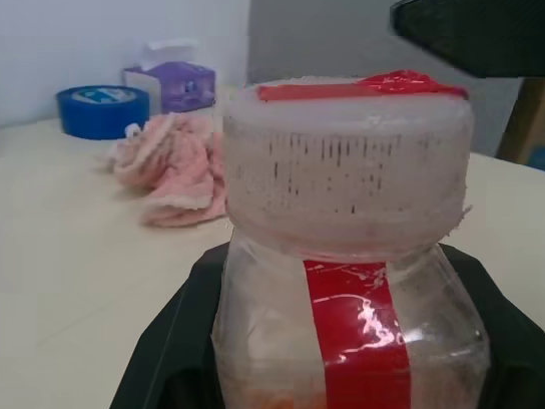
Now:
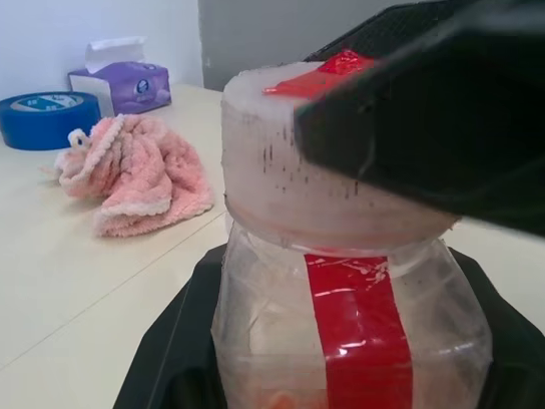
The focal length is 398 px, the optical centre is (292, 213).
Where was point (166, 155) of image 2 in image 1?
[210, 155]
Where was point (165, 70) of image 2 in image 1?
[213, 72]
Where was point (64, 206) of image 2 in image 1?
[114, 193]
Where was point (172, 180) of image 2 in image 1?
[214, 179]
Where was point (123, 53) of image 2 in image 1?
[175, 54]
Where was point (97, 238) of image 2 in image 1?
[143, 226]
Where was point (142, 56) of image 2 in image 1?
[193, 58]
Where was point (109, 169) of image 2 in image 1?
[158, 163]
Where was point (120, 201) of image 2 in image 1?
[166, 194]
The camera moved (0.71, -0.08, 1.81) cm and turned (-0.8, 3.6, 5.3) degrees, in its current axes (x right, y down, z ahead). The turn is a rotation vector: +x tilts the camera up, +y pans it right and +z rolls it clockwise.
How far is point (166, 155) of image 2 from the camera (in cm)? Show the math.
Same point in image 1: (210, 155)
Lens distortion: small
Without the rotation = (210, 155) rotated by (0.8, -3.6, -5.3) degrees = (178, 158)
Disparity in x = 178 - 166 = 12 px
Pixels from centre = 178 - 292 = -114 px
Depth = (focal length · move right - pixels from centre · move ahead) / disparity = (398 · 0.71 - (-114) · 1.81) / 12 = (282.58 - (-206.34)) / 12 = 488.92 / 12 = 40.7 cm
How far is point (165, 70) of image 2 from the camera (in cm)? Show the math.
Same point in image 1: (213, 72)
Lens distortion: small
Without the rotation = (213, 72) rotated by (0.8, -3.6, -5.3) degrees = (173, 73)
Disparity in x = 173 - 165 = 8 px, too small to triangulate
Estimated depth ≈ 65.4 cm
